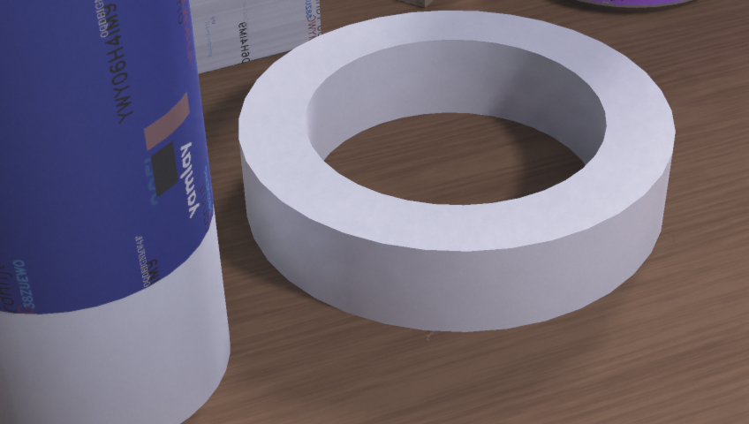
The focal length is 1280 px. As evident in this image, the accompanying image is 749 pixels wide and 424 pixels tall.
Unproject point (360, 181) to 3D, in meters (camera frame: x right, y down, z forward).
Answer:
(-0.004, -0.008, 0.342)

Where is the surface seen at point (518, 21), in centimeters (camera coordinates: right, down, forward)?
(4.1, -5.4, 36.0)

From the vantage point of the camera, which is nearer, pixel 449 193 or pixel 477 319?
pixel 477 319

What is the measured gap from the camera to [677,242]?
0.319 m

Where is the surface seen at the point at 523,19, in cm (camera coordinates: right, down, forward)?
(4.2, -5.4, 36.1)

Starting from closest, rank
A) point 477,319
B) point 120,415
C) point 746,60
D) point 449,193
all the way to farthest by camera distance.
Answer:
point 120,415
point 477,319
point 449,193
point 746,60

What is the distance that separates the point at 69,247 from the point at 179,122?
0.101ft

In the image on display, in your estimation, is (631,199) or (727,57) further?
(727,57)

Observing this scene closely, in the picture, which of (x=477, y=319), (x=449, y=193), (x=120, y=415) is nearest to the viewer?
(x=120, y=415)

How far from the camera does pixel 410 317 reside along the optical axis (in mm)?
294

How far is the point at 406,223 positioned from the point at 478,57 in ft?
0.277

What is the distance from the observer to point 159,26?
0.224m

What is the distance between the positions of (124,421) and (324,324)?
2.17 inches

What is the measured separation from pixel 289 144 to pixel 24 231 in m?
0.096

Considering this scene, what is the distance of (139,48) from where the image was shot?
22.1cm

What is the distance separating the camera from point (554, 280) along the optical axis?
0.290 metres

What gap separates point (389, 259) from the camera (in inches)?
11.20

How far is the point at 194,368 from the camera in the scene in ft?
0.885

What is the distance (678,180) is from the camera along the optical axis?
0.339 meters

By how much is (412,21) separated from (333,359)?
11.6 centimetres

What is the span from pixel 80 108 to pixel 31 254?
0.032 m

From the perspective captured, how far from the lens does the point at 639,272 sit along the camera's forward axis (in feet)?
1.016

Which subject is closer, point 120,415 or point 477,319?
point 120,415
